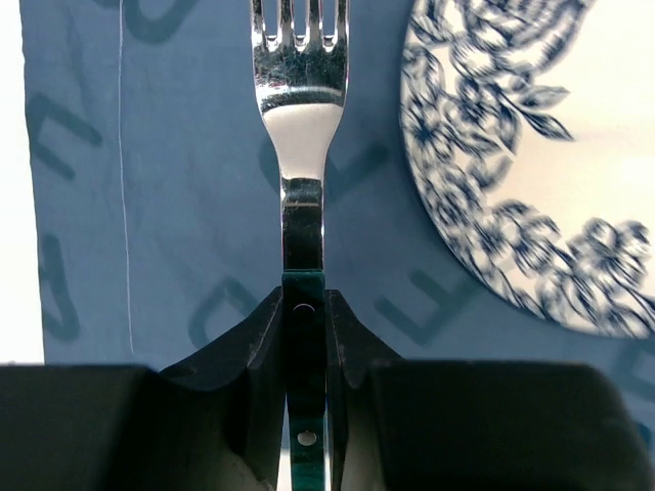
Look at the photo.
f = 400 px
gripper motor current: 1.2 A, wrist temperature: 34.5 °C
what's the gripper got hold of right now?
a fork with a dark green handle
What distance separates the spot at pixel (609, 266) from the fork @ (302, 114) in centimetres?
approximately 17 cm
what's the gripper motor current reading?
1.2 A
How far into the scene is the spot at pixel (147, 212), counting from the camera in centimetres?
approximately 20 cm
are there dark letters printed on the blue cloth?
yes, there are
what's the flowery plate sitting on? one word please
cloth
